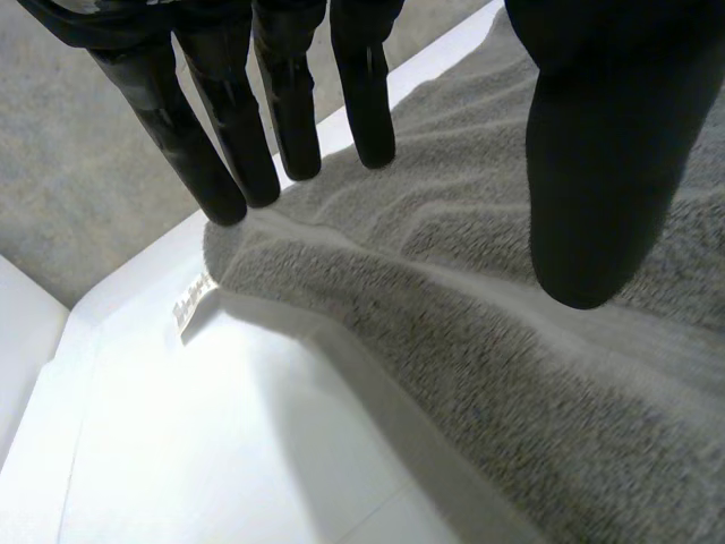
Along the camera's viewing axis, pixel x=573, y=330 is 164 mm out.
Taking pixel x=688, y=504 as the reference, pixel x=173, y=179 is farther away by 555 mm.
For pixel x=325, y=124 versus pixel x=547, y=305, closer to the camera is pixel x=547, y=305.
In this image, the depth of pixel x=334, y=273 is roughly 254 mm.
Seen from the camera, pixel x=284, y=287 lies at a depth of 278 mm.
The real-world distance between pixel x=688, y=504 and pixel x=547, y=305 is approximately 80 mm.
